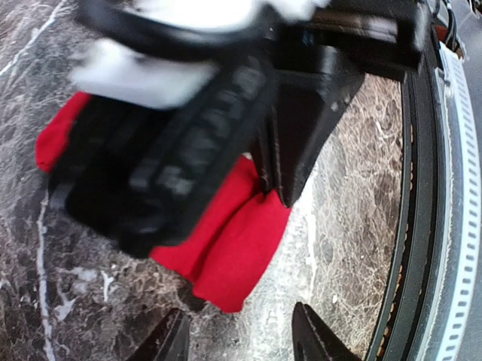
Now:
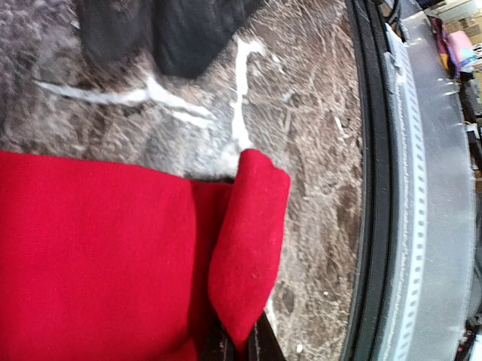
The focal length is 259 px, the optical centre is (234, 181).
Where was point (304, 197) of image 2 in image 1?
[344, 176]
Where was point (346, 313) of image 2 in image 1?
[383, 283]
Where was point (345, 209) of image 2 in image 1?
[383, 192]
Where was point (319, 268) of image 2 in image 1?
[356, 233]
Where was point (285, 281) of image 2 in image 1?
[325, 235]
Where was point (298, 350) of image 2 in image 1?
[333, 301]
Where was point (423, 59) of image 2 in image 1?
out of view
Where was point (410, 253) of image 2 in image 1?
[458, 249]
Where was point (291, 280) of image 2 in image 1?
[331, 236]
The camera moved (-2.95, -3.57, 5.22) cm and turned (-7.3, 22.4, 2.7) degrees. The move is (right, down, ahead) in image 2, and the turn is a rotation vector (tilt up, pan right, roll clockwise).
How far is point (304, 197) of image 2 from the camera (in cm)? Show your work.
Match in image 1: (344, 176)
Lens distortion: too large to triangulate
Estimated depth ~ 12.6 cm
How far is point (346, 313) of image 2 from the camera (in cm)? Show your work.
Match in image 1: (383, 283)
Lens distortion: too large to triangulate
Estimated depth ~ 13.6 cm
